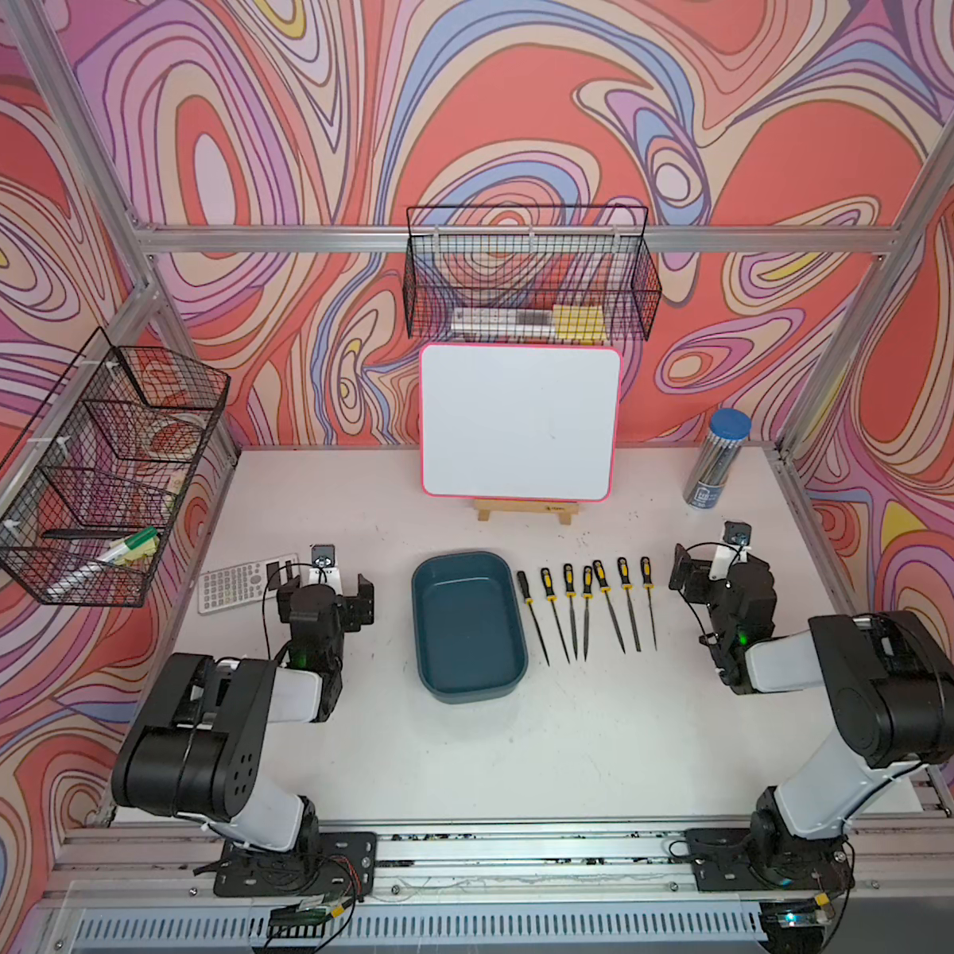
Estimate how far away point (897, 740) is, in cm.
47.4
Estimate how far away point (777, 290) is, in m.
1.006
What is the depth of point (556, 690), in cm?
90.1
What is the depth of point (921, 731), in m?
0.472
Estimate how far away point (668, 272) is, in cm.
98.4
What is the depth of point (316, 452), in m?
1.252
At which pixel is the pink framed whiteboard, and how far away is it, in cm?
(498, 420), 102.6 cm
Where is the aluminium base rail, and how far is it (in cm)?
(436, 886), 73.8 cm
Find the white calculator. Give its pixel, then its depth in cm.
(228, 586), 99.9 cm
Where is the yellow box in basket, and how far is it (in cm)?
(573, 325), 83.8 cm
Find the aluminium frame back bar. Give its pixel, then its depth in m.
(869, 240), 0.912 m
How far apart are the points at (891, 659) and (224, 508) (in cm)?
107.4
